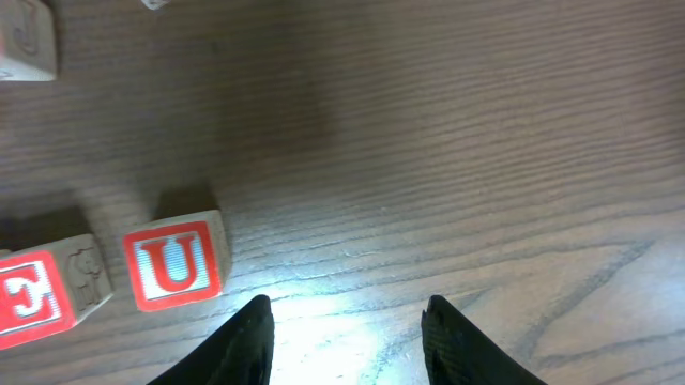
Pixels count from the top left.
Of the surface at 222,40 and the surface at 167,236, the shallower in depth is the surface at 167,236.
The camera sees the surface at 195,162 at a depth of 154 mm.
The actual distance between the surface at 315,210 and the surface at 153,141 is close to 77 mm.
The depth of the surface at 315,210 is 166 mm.
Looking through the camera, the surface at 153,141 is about 150 mm away.
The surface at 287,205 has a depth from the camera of 163 mm.
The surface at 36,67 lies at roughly 128 mm from the camera.
